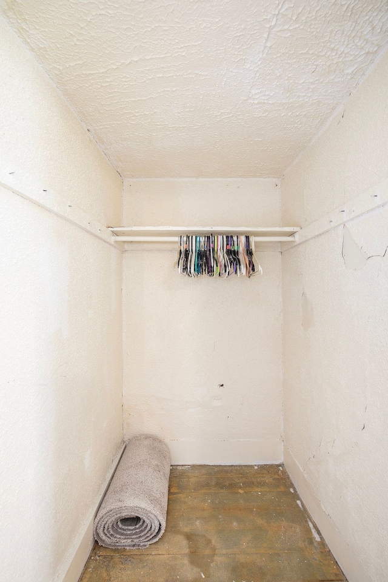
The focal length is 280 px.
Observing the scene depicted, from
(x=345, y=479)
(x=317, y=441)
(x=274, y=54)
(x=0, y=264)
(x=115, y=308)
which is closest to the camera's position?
(x=0, y=264)

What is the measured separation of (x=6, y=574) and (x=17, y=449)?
1.14 ft

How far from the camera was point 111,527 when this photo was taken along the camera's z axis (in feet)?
4.82

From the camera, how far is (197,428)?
7.00 feet

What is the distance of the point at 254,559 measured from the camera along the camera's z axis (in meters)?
1.38

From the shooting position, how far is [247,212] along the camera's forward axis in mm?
2141

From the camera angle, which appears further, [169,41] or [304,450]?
[304,450]

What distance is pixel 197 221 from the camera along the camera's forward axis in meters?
2.13

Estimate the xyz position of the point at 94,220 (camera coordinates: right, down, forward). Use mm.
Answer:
(-556, -393, 1573)

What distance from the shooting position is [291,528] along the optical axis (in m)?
1.54

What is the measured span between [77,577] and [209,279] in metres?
1.76

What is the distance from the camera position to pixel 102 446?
167 cm

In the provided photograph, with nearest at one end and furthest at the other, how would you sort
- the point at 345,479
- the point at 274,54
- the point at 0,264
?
the point at 0,264 → the point at 274,54 → the point at 345,479

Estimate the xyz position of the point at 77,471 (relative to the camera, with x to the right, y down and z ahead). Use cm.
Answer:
(-55, 85, 132)

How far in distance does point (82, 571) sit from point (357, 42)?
246cm

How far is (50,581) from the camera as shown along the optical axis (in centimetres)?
109

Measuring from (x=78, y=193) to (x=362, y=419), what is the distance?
1.64 metres

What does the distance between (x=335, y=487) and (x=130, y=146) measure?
2112mm

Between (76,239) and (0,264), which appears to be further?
(76,239)

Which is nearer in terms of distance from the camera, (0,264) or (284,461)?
(0,264)

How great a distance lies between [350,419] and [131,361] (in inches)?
58.4

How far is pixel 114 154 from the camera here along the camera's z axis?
1.75 m

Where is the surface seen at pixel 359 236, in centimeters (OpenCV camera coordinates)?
(70, -23, 119)
